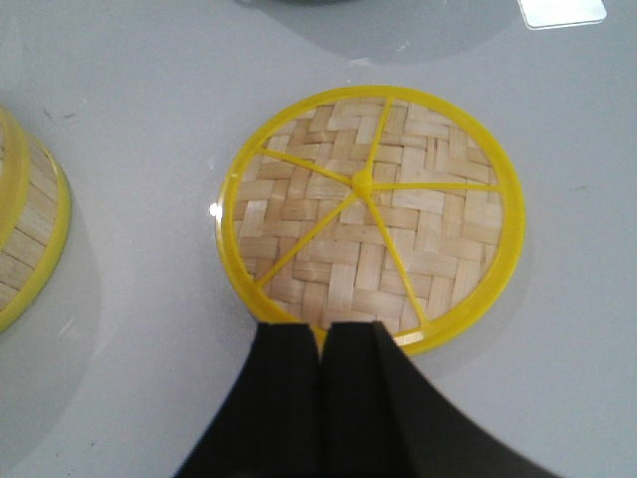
Q1. Say how far the point at x=335, y=226 is from the point at x=93, y=68. In mm, please. Roughly is fine. Return JSON.
A1. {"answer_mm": 301}

Q2. From the camera, how far is the point at x=53, y=191? In mm, please. Roughly is fine. Return JSON.
A2. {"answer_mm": 378}

Q3. Kindly provide the distance between the point at x=53, y=191 and the point at x=407, y=300. In mm, please. Roughly is fine. Return JSON.
A3. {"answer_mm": 277}

Q4. At what distance from the camera does the point at x=26, y=96 appear? In mm, please. Roughly is fine. Return JSON.
A4. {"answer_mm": 457}

Q5. Find the depth of the point at x=511, y=131. In mm, please. Roughly is fine. Return JSON.
A5. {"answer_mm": 392}

Q6. Please compute the straight-line distance between the point at x=511, y=131 and the point at x=26, y=96. In mm, please. Roughly is fine. Return JSON.
A6. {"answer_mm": 430}

